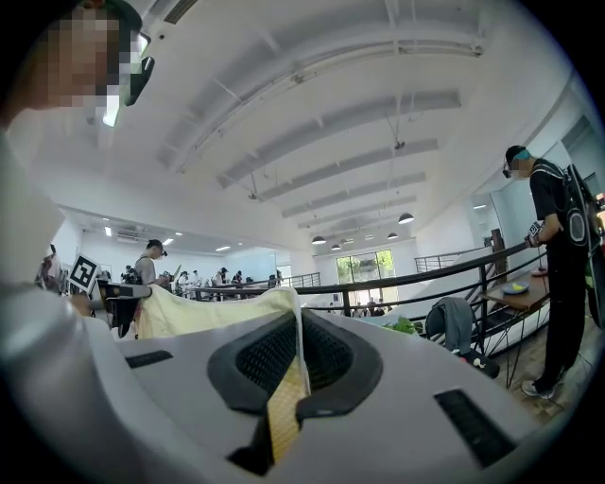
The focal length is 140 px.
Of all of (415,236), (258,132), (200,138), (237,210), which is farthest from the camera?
(415,236)

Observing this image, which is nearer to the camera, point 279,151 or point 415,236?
point 279,151

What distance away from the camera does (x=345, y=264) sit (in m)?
7.467

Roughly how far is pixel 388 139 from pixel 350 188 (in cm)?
234.8

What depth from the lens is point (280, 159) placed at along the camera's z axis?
3.360 meters

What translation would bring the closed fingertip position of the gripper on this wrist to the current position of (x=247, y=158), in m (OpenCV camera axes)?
(-1.208, -1.955, 2.885)

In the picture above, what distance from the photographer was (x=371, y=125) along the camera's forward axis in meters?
2.426

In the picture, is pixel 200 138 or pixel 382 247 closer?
pixel 200 138

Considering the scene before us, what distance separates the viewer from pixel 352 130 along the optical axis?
8.565 feet

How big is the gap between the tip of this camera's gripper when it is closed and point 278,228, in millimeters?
5983

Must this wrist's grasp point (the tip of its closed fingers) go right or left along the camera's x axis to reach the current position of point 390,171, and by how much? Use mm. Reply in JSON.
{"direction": "right", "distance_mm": 2897}

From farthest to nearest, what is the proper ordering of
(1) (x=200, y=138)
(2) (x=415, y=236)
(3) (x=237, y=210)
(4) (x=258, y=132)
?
1. (2) (x=415, y=236)
2. (3) (x=237, y=210)
3. (4) (x=258, y=132)
4. (1) (x=200, y=138)

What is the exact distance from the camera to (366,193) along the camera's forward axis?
4952 millimetres

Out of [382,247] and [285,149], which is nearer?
[285,149]

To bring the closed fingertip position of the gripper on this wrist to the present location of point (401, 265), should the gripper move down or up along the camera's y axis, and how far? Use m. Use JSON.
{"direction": "down", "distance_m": 1.271}

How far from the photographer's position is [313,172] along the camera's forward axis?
4.091 metres

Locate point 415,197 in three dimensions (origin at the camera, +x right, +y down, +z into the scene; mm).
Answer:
(4953, -1829, 5042)

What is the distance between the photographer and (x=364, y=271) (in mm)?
7097

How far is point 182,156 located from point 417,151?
5.596 meters

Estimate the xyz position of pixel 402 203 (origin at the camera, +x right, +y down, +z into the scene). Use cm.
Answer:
(437.9, -154.3, 528.4)

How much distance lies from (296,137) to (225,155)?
162.9 cm

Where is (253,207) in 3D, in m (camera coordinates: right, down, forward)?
(-1.603, -1.141, 4.879)

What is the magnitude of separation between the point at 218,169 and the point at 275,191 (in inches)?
77.34

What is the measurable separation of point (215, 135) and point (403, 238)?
28.090 feet

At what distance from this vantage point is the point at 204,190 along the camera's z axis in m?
3.251

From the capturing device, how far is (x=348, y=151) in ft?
10.743

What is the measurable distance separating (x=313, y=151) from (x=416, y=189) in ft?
14.837
